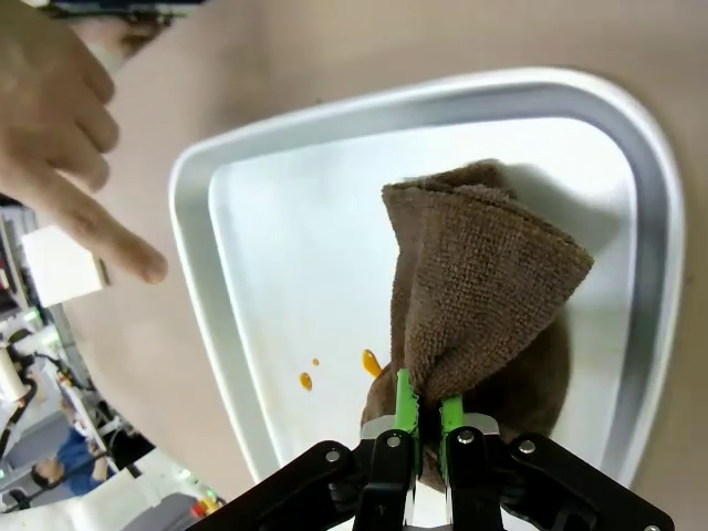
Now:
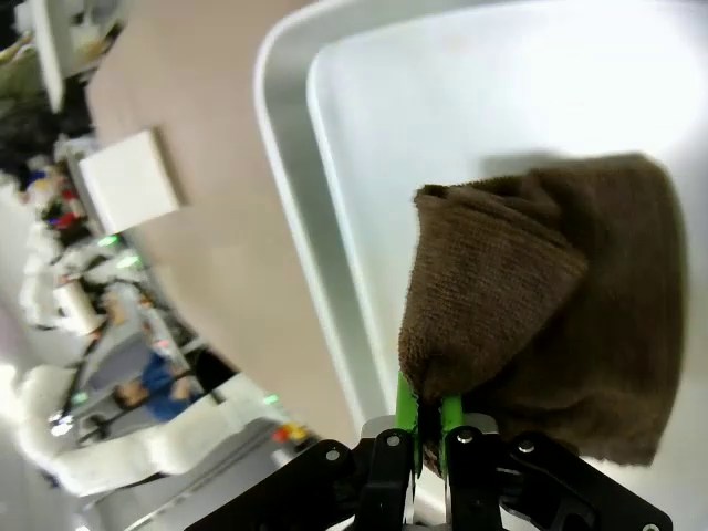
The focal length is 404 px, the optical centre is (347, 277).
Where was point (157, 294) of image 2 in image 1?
[75, 374]
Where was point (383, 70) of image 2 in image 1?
[260, 191]
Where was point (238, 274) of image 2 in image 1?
[153, 351]
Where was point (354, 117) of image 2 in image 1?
[241, 225]
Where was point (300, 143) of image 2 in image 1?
[201, 242]
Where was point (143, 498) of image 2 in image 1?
out of view
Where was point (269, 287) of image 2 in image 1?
[179, 362]
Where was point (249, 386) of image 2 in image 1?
[164, 461]
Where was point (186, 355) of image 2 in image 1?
[102, 437]
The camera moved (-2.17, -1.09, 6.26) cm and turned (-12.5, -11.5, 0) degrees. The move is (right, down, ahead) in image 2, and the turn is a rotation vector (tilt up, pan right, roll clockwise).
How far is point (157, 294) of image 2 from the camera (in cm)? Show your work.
Same point in image 1: (75, 374)
Lens distortion: too large to triangulate
Depth ≈ 215.9 cm
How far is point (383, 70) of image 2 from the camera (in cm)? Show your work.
Same point in image 1: (260, 191)
Lens distortion: too large to triangulate
Depth ≈ 16.6 cm
